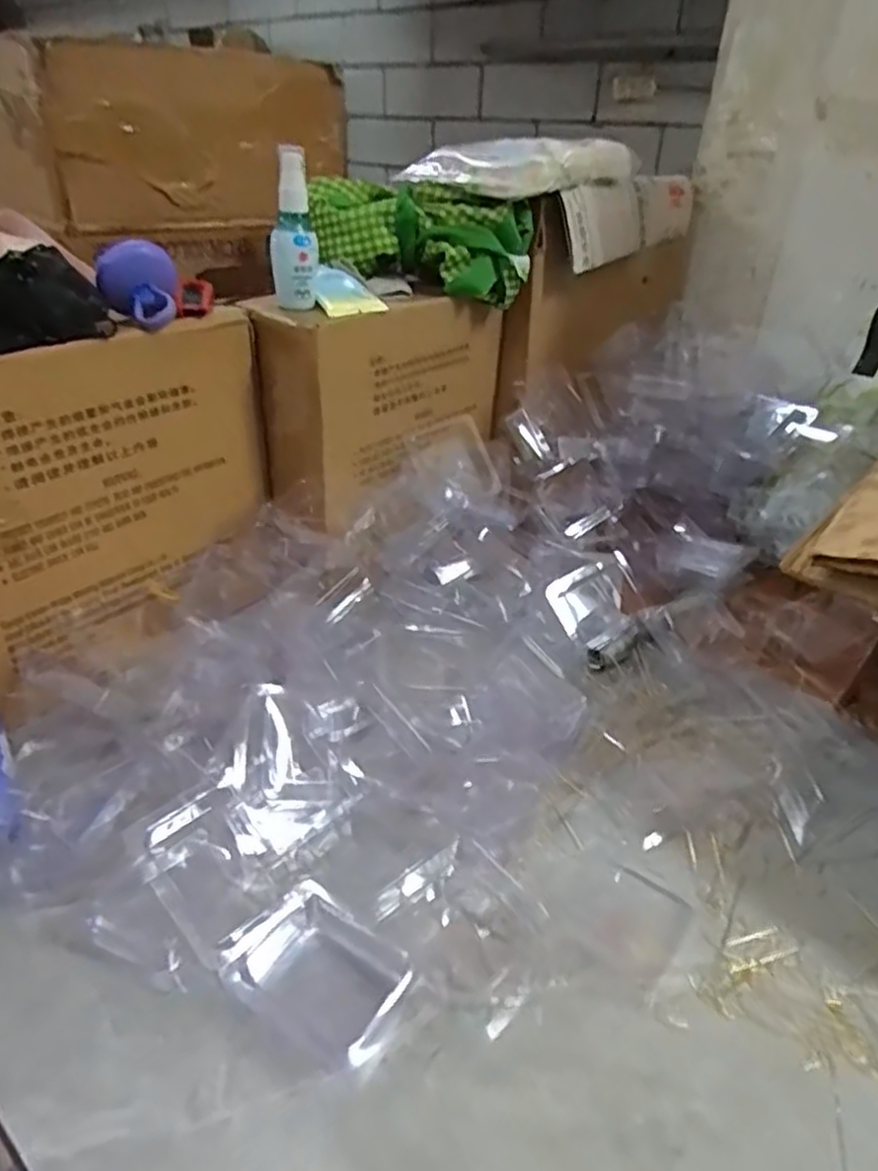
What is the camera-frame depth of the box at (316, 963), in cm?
39.7
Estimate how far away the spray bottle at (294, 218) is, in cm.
60.8
